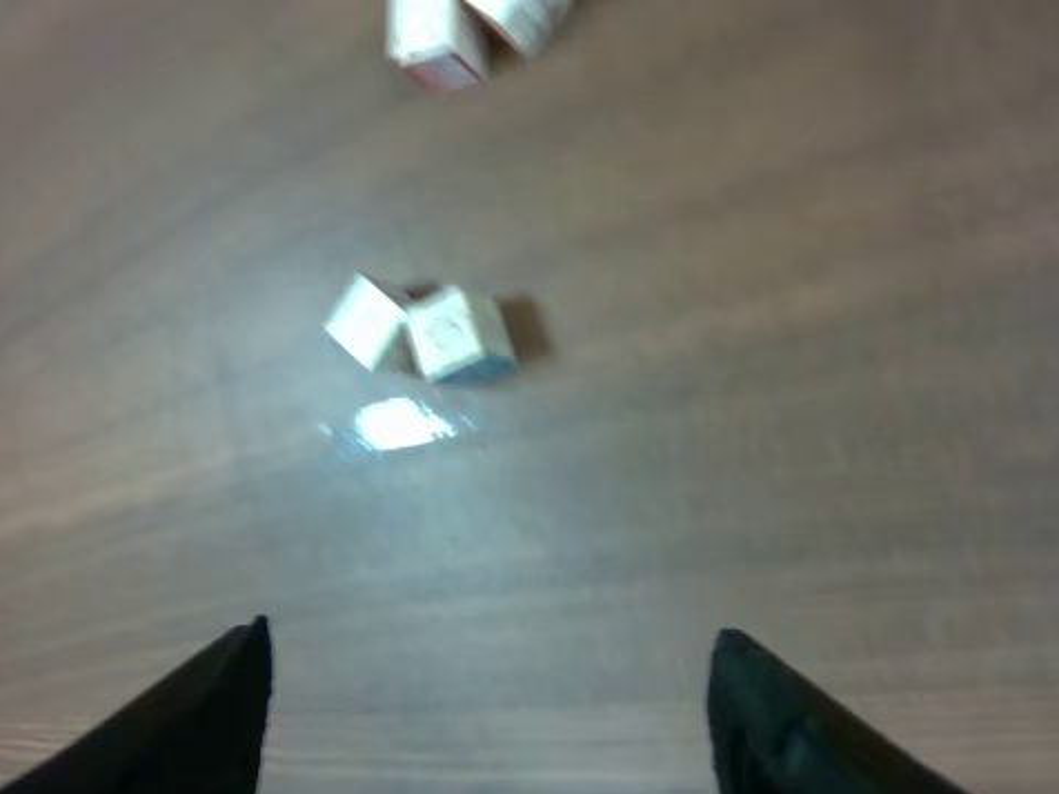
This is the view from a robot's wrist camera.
the cream picture cube at (463, 352) width estimate (centimeters): 4.1
